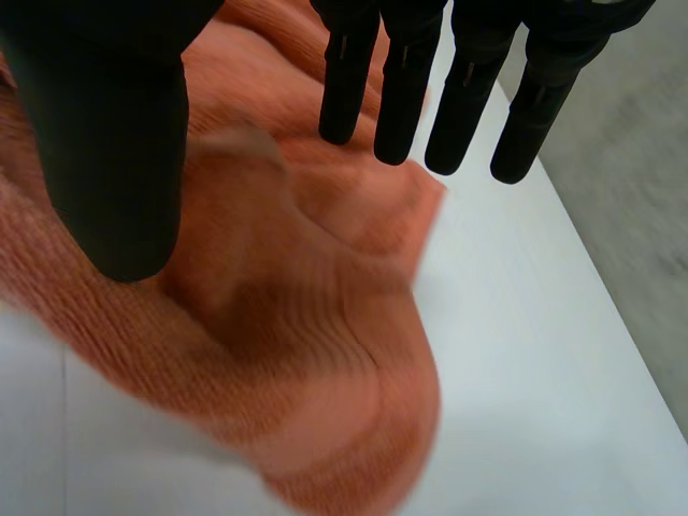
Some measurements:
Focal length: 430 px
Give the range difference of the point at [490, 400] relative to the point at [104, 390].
120mm more distance.
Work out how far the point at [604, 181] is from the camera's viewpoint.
Close to 511mm.
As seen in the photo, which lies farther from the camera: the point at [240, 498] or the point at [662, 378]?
The point at [662, 378] is the farther one.
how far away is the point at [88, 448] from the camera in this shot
Depth: 132mm.
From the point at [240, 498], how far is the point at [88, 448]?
Just about 54mm.
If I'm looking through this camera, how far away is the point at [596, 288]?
The point at [596, 288] sits about 477mm away.
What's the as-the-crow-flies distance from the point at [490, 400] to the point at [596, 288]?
Roughly 296mm.
